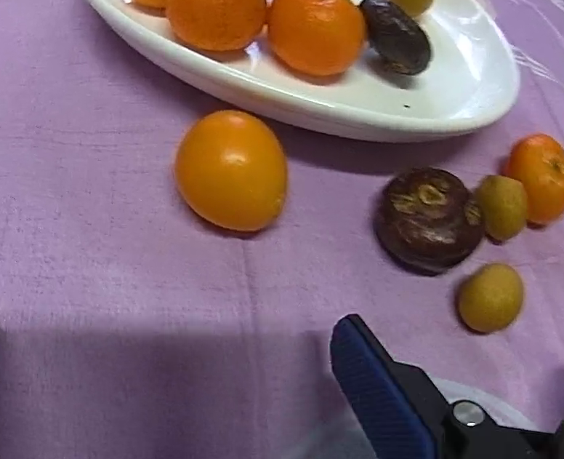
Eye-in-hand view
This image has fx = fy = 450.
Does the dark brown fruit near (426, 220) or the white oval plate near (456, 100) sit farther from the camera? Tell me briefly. My answer is the white oval plate.
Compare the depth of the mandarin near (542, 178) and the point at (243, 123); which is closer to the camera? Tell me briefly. The point at (243, 123) is closer to the camera.
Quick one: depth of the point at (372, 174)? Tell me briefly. Its depth is about 183 mm.
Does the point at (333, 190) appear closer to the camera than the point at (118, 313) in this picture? no
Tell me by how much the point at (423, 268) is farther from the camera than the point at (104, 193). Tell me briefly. The point at (423, 268) is 23 mm farther back.
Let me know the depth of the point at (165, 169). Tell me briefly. 154 mm.
